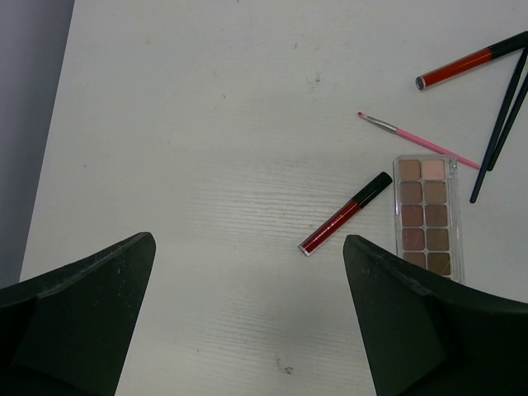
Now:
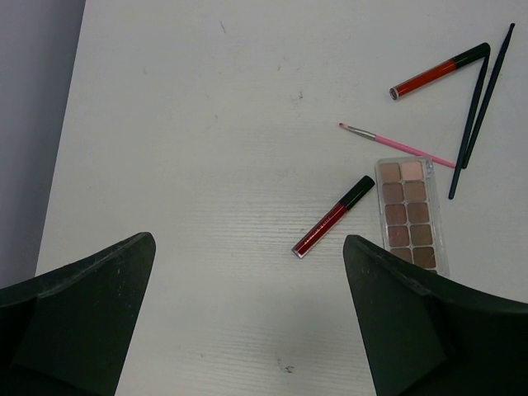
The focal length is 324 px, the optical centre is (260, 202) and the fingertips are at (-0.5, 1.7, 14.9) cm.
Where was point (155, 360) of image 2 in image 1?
[149, 353]
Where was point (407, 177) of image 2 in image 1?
[427, 177]
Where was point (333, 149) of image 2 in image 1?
[350, 141]
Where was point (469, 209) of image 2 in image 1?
[491, 214]
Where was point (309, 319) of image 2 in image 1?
[312, 319]
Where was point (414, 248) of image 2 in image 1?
[428, 253]
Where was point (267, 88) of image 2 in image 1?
[281, 68]
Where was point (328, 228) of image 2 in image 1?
[339, 226]
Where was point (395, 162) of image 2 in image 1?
[416, 159]
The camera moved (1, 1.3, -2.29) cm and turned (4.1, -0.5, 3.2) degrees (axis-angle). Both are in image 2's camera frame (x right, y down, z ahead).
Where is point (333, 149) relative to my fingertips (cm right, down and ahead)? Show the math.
In image 1: (350, 141)
Lens distortion: small
Corrected for the turn = (350, 141) rotated by (-4.1, 0.5, -3.2) degrees = (349, 160)
Shift in x = 349 - 333 = 16 px
Pixels from centre = 349 - 260 = 89 px
Depth = (focal length * move right - pixels from centre * move ahead) / shift = (324 * 1 - 89 * (-2.29)) / 16 = (324 - (-203.81)) / 16 = 527.81 / 16 = 33.0 cm
Right of the camera = (x - centre x) * depth / focal length = (333 - 260) * 33.0 / 324 = 7.4 cm
Down from the camera = (y - centre y) * depth / focal length = (149 - 202) * 33.0 / 324 = -5.4 cm
Offset = (right, down, depth) - fingertips = (7.4, -5.4, 33.0) - (-0.5, 1.7, 14.9) = (7.9, -7.1, 18.1) cm
If I closed now, would that point be between the fingertips? no
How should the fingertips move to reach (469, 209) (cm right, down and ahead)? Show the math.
In image 1: (491, 214)
Lens distortion: small
Corrected for the turn = (491, 214) rotated by (-4.1, 0.5, -3.2) degrees = (497, 224)
Shift in x = 497 - 469 = 28 px
Pixels from centre = 497 - 260 = 237 px
Depth = (focal length * move right - pixels from centre * move ahead) / shift = (324 * 1 - 237 * (-2.29)) / 28 = (324 - (-542.73)) / 28 = 866.73 / 28 = 31.0 cm
Right of the camera ~ 20.2 cm
Down from the camera ~ 0.6 cm
Offset = (right, down, depth) - fingertips = (20.2, 0.6, 31.0) - (-0.5, 1.7, 14.9) = (20.7, -1.1, 16.1) cm
If I closed now, would that point be between the fingertips? no
